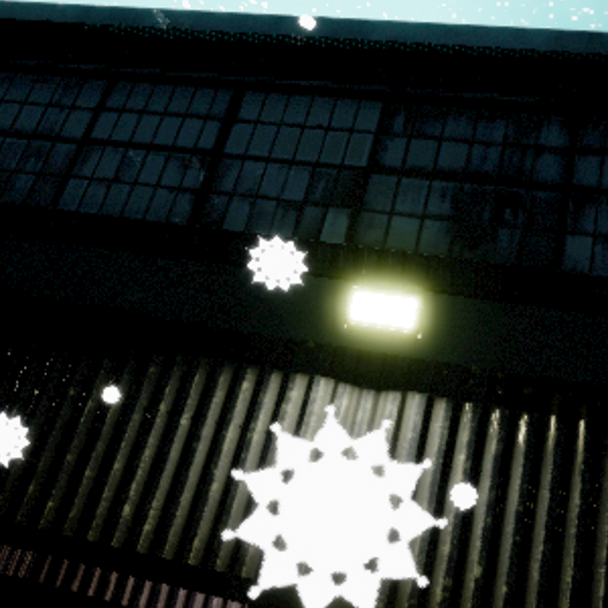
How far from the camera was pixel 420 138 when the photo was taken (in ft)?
16.5

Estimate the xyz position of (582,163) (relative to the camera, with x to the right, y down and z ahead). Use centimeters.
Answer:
(202, -101, 461)

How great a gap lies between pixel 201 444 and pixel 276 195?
6.58 feet

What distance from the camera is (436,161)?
16.0 feet

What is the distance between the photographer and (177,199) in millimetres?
5219

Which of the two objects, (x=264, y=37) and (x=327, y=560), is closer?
(x=327, y=560)

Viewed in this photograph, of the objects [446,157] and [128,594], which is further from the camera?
[128,594]

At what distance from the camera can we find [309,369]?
163 inches

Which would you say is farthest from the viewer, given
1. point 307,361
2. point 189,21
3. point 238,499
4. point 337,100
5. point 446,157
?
point 189,21

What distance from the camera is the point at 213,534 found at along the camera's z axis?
3.77 metres

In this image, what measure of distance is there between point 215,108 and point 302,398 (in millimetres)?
2762

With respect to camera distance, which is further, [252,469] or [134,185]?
[134,185]

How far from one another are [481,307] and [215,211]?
2.17m

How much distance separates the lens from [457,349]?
157 inches

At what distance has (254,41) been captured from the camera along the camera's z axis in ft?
18.4

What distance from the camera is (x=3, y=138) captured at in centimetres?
592

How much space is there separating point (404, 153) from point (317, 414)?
7.18 feet

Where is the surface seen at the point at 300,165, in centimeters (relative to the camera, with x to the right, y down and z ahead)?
(0, -105, 513)

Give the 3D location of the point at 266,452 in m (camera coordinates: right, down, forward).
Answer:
(-0.22, 0.92, 3.94)

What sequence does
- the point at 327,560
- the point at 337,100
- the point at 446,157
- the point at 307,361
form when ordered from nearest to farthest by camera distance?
the point at 327,560
the point at 307,361
the point at 446,157
the point at 337,100

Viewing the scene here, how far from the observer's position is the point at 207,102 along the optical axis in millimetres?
5645

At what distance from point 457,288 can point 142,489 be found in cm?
233

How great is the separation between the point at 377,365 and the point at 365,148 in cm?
188
